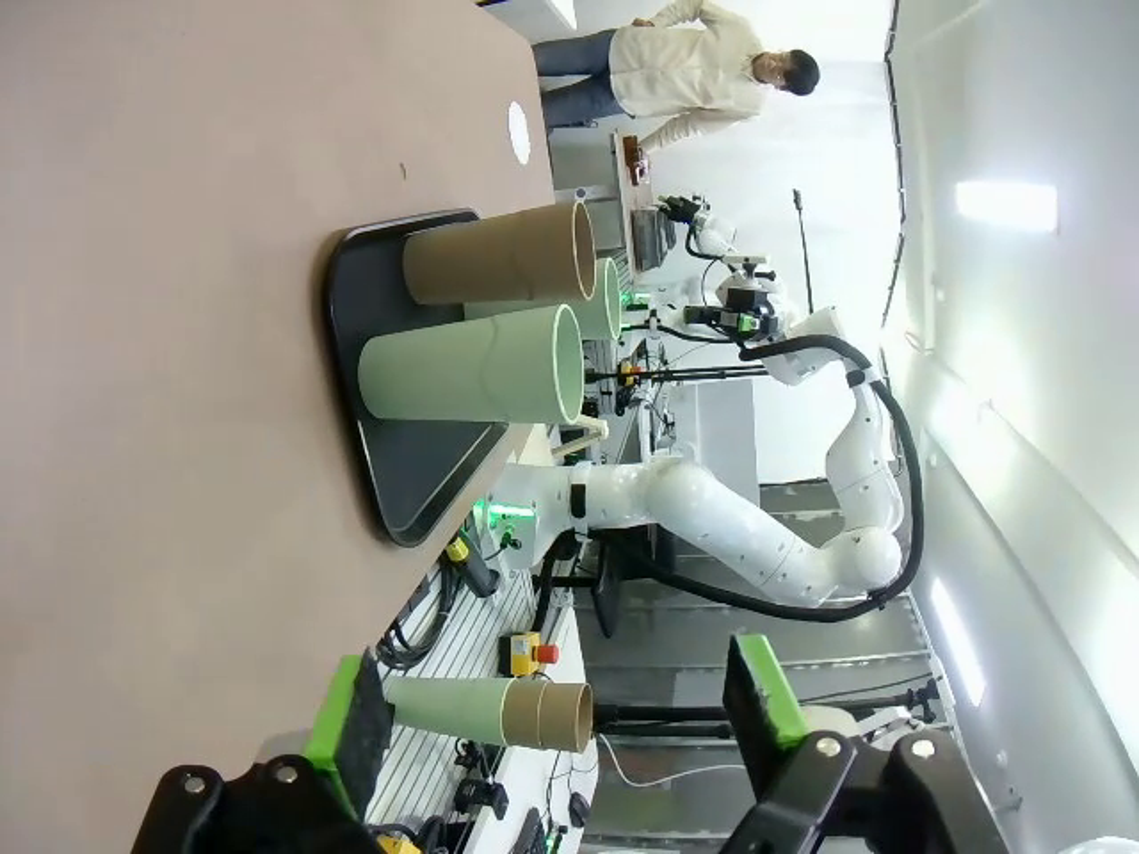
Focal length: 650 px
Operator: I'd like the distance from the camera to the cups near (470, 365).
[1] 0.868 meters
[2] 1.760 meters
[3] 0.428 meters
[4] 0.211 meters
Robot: 3
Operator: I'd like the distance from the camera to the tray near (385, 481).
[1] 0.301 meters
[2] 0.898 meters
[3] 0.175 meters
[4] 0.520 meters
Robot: 4
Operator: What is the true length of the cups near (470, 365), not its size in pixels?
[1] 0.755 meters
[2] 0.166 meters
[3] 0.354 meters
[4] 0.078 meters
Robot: 2
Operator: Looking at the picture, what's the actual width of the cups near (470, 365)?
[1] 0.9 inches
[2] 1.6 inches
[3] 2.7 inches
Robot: 3
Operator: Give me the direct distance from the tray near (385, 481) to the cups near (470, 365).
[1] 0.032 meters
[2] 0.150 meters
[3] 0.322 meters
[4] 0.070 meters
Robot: 2
